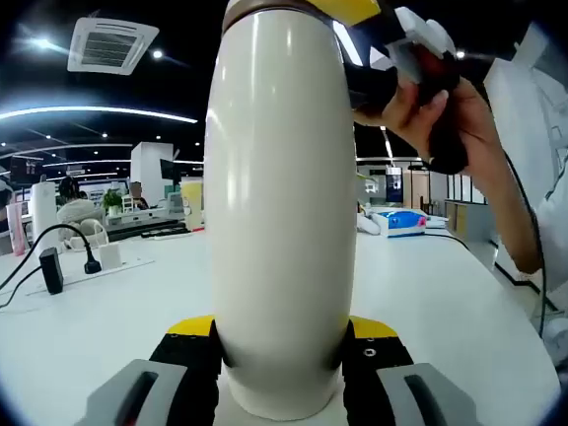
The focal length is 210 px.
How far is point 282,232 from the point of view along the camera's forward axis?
0.06 m

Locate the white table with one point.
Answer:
[450,302]

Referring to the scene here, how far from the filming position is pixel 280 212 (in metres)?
0.06

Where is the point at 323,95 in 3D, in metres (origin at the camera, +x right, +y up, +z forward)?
(0.013, 0.041, 0.063)

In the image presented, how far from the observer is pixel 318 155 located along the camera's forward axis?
0.06m

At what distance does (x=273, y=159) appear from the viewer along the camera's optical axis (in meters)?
0.06

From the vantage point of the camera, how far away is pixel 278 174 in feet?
0.21

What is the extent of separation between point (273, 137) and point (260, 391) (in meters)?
0.11

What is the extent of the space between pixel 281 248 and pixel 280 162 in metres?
0.03

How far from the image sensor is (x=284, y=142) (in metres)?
0.06

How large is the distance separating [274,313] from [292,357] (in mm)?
23

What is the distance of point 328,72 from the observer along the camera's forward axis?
0.210 feet

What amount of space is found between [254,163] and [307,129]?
20 millimetres

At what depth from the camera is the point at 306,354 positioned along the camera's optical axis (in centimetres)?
6.8

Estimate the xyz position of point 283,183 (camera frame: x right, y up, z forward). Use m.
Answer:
(0.000, 0.009, 0.063)
